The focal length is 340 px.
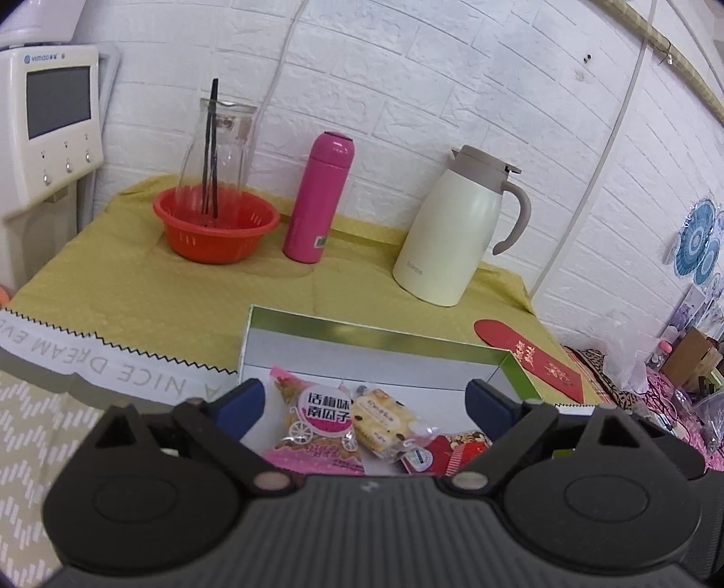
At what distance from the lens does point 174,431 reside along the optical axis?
0.08 m

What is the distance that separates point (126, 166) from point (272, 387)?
48.0 centimetres

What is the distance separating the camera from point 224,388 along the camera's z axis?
26.0cm

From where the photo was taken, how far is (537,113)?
50.7 cm

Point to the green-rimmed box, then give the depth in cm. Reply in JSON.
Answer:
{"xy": [376, 334], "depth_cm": 29.7}

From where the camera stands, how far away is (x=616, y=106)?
50.3 centimetres

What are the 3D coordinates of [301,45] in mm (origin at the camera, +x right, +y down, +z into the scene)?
(-109, -387, 396)

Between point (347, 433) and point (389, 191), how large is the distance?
1.433ft

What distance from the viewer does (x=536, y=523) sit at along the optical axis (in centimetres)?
4.4

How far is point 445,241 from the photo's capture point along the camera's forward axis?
19.80 inches

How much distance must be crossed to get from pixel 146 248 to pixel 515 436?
458 mm

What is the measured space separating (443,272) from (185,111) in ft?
1.62

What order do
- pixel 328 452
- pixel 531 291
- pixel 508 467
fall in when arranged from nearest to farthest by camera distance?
pixel 508 467
pixel 328 452
pixel 531 291

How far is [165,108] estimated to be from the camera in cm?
40.1

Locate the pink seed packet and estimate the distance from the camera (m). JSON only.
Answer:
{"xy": [319, 423], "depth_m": 0.223}

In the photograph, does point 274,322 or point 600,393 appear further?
point 600,393

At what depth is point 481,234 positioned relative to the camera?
1.631 ft

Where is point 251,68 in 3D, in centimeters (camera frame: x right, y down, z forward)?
(-18.6, -35.4, 40.2)

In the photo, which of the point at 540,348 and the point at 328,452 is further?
the point at 540,348
